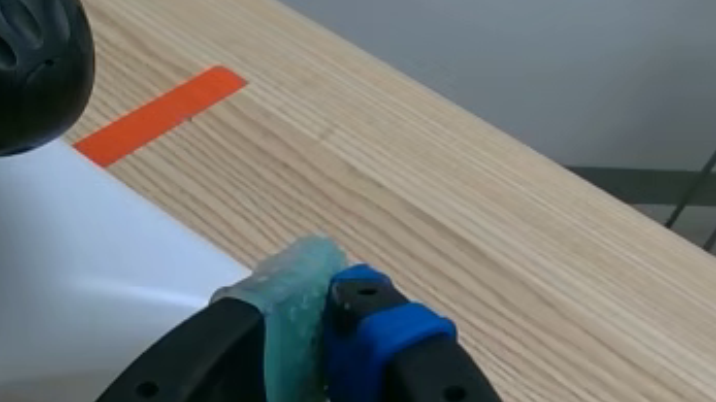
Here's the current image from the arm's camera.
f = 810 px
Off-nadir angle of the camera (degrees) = 46°
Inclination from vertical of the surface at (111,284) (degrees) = 72°
